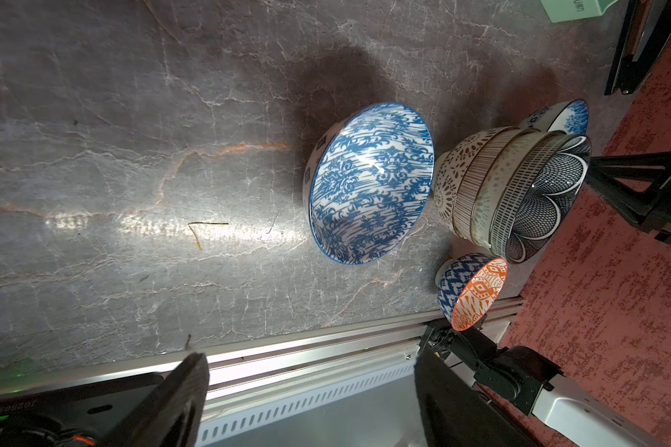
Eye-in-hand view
Relative to where the gripper currently aims, the blue-white bowl at (369, 184) lies 6 centimetres to the right and 1 centimetre up.
With respect to the fingers, the orange-white diamond bowl at (475, 294) is located on the right.
Only counting the approach direction, the orange-white diamond bowl at (475, 294) is forward of the fingertip plane by 25 centimetres.
